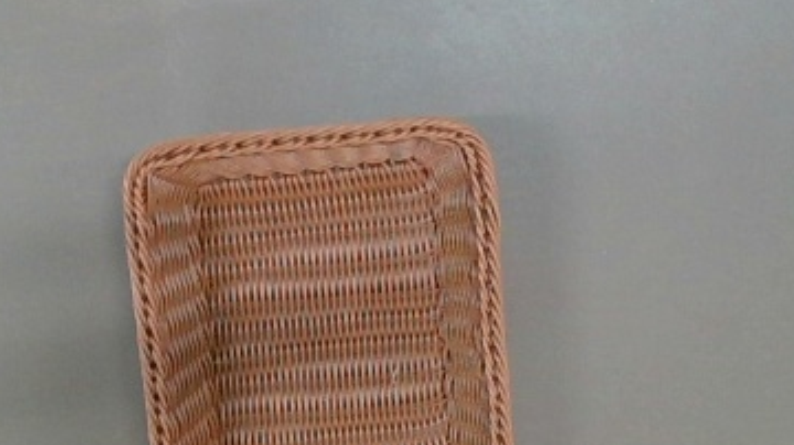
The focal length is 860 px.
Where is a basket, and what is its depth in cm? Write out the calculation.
Location: (316, 265)
Opposite edges: (146, 388), (504, 358)
Apparent size = √((504 − 146)² + (388 − 358)²) = 359 px
Actual size ≈ 23.8 cm
Depth = focal length × actual size / apparent size = 860 × 23.8 / 359 = 57.0 cm
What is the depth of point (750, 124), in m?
0.609
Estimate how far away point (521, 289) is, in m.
0.621
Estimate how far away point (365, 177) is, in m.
0.609
